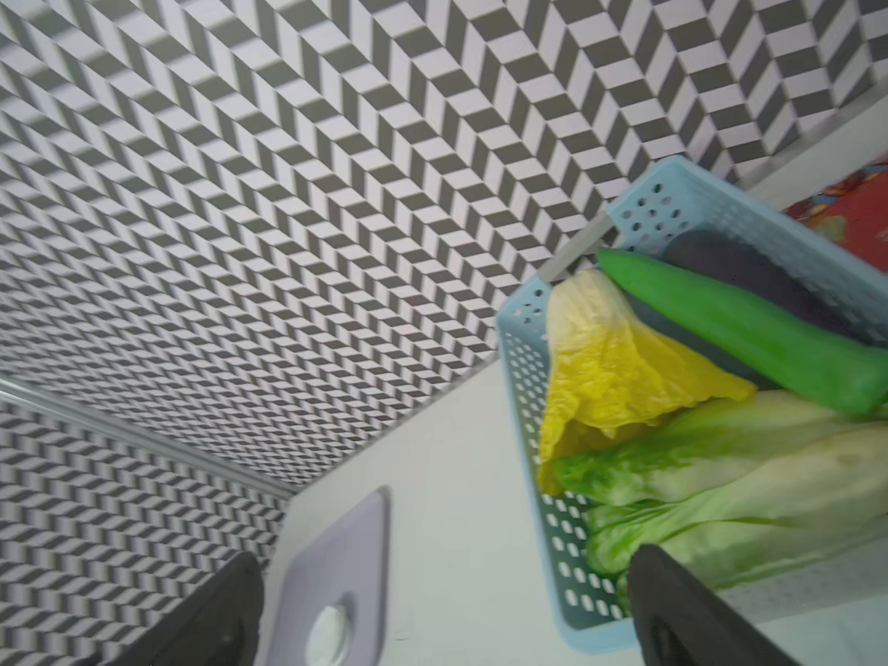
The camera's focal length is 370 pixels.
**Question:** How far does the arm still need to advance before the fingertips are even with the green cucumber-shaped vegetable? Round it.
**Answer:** 0.11 m from the fingertips.

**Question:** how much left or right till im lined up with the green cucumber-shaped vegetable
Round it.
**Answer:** Close to 0.17 m to the right.

